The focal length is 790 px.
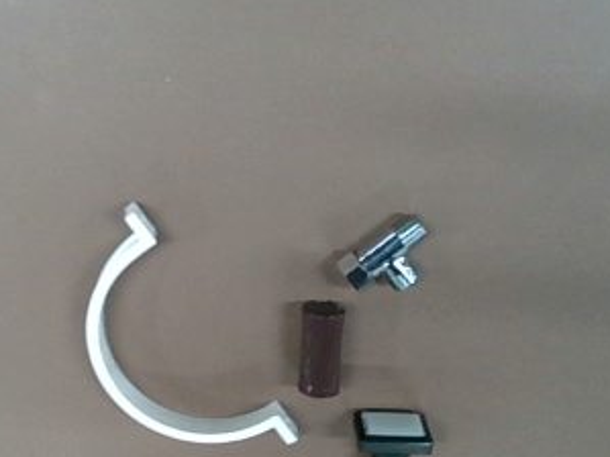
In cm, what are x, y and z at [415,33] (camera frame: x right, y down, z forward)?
(6.5, -11.8, 50.8)

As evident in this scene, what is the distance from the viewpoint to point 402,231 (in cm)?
52.2

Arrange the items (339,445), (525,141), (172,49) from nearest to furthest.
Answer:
(172,49) → (525,141) → (339,445)

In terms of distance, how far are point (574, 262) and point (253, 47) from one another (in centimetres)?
25.4

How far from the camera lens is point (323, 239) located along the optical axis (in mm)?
536

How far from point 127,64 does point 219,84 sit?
5.9 centimetres

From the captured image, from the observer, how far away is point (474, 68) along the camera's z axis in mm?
516

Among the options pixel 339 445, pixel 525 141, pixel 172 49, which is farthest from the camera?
pixel 339 445

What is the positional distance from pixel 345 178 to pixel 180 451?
233 millimetres

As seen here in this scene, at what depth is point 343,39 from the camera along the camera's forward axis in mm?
504

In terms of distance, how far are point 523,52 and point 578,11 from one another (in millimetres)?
38

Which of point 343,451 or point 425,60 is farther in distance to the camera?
point 343,451

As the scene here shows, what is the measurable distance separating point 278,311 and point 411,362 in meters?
0.100

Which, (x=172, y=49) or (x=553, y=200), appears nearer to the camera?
(x=172, y=49)

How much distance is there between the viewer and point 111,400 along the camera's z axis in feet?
1.822

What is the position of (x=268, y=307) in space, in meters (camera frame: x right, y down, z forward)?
(-0.026, 0.054, 0.546)

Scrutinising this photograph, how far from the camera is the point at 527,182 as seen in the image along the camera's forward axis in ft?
1.764

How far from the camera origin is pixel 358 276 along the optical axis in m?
0.521

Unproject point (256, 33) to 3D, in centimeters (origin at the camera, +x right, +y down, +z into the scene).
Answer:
(-3.1, -12.0, 49.9)

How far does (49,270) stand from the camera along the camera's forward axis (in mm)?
527

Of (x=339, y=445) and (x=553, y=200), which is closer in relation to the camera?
(x=553, y=200)

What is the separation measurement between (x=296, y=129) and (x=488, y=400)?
9.34 inches

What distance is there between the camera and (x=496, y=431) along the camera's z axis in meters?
0.584
